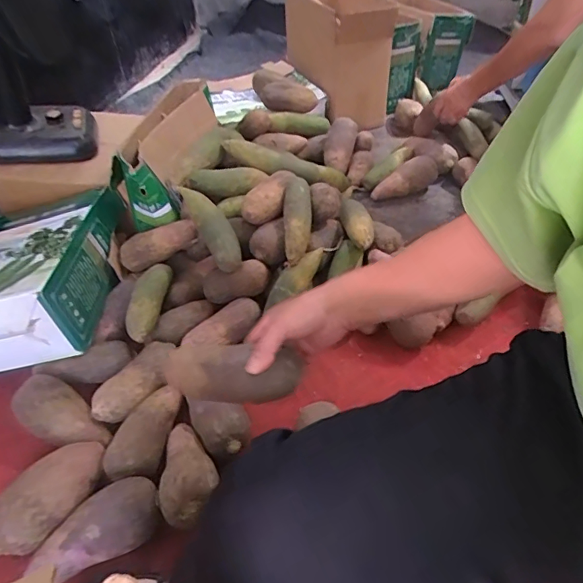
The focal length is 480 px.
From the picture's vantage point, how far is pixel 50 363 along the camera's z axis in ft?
2.574

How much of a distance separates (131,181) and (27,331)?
343 millimetres

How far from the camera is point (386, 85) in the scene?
148.8 centimetres

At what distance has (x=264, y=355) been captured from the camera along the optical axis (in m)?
0.485

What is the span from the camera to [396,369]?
0.836 m

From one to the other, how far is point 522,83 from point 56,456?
4.826 feet

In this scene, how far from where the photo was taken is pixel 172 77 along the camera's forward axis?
1955 mm

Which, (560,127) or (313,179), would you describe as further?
(313,179)

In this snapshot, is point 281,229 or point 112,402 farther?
point 281,229

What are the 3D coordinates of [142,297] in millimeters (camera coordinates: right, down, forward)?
(-261, 10, 835)

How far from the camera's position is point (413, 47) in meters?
1.499

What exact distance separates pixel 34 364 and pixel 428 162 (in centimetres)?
101.0

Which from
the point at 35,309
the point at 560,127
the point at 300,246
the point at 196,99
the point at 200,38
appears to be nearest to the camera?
the point at 560,127

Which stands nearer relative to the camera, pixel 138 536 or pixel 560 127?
pixel 560 127

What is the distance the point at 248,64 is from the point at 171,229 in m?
1.658

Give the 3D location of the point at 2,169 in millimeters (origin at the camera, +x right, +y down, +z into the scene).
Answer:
(-638, -268, 1053)

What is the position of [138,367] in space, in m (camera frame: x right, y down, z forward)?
(-0.246, 0.121, 0.765)

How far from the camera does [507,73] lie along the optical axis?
3.588 feet

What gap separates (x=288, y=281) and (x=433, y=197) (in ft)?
1.924

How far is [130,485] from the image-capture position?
622 mm

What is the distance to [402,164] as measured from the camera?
1224 mm

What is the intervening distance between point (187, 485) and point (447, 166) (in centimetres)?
102.6

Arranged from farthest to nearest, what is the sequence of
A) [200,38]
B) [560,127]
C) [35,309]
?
[200,38] → [35,309] → [560,127]
